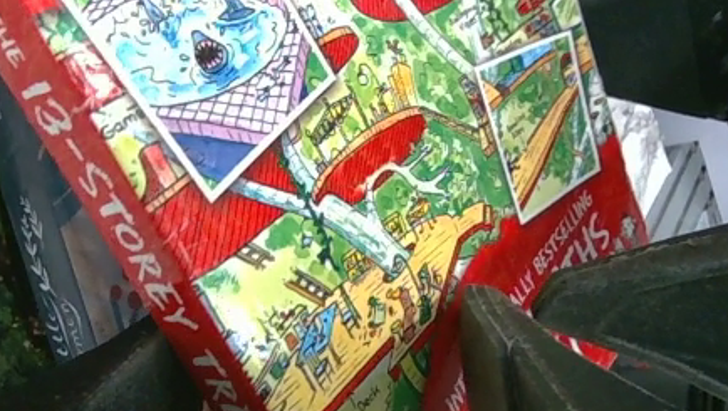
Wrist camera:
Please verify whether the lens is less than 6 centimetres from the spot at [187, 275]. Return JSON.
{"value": false}
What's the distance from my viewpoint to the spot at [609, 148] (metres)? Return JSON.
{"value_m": 0.196}
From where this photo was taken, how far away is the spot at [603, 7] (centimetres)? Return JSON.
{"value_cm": 19.2}
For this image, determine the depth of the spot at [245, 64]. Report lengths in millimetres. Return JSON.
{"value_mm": 117}
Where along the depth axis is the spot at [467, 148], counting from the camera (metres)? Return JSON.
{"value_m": 0.154}
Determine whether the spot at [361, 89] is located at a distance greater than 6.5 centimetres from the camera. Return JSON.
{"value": true}
